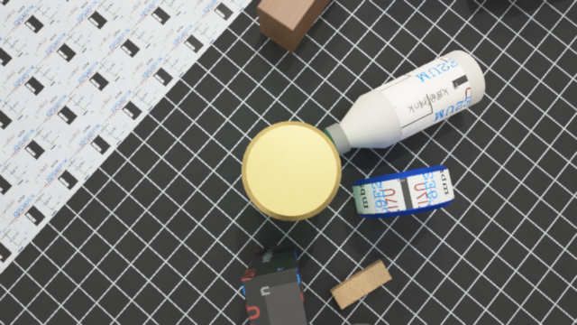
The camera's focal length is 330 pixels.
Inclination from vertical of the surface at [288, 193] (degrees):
90°
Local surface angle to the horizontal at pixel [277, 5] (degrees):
0°
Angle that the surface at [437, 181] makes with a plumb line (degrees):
64°
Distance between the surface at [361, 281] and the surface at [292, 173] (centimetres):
16 cm
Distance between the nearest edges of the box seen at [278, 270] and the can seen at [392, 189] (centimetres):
7 cm
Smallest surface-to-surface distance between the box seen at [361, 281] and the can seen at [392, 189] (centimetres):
5 cm
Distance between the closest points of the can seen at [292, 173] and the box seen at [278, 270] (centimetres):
3 cm
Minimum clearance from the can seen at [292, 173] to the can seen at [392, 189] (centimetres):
2 cm
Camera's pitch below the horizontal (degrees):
85°
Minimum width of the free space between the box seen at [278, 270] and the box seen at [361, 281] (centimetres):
3 cm
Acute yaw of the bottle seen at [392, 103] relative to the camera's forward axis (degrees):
61°
